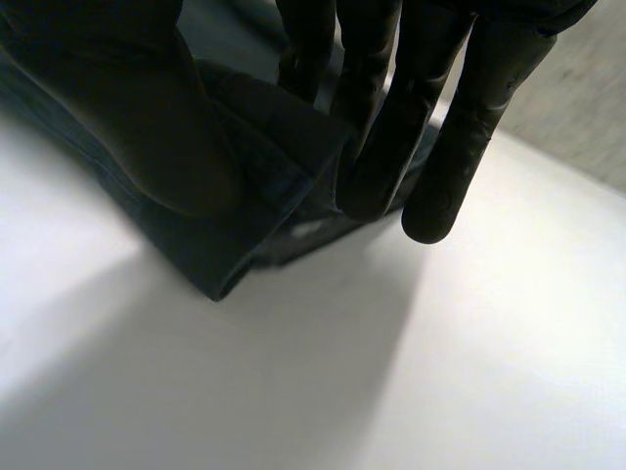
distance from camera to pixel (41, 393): 227 mm
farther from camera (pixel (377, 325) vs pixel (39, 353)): Pixel (377, 325)
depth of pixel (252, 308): 293 mm
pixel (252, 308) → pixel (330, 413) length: 92 mm
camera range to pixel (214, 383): 257 mm
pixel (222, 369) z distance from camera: 263 mm
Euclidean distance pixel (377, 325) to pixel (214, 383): 130 mm
